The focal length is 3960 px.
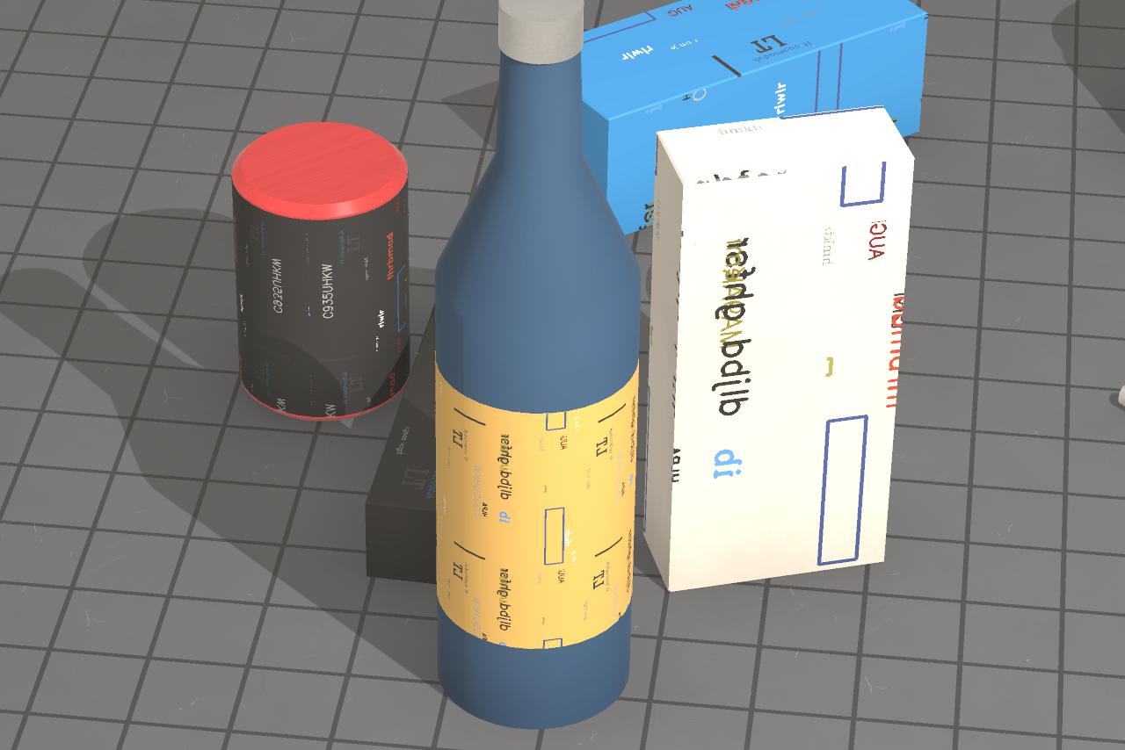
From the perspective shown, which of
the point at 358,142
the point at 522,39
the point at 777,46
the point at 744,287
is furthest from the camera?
the point at 777,46

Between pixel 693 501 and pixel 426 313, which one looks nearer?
pixel 693 501

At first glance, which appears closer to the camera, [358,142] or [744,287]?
[744,287]

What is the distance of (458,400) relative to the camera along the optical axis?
57.40 inches

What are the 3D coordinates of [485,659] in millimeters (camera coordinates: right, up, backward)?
(-29, -109, -1517)

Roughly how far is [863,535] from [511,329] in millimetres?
246

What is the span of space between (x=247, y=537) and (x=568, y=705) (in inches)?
6.99

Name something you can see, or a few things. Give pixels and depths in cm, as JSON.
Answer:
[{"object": "bottle", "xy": [536, 406], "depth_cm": 144.3}, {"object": "can", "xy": [322, 270], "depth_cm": 164.8}]

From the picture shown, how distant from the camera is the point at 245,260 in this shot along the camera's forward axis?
166.5 centimetres

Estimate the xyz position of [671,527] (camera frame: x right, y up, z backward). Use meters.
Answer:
(0.043, -0.061, -1.583)

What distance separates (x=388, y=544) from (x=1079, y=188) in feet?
1.438

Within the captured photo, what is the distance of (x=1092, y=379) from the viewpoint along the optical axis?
5.678 ft

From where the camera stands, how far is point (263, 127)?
74.62 inches

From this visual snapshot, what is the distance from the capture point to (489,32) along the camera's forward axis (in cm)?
197.3

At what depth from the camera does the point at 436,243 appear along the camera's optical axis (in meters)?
1.814

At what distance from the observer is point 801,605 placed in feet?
5.239

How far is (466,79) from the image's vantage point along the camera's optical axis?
1935 mm

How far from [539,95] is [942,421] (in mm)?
373
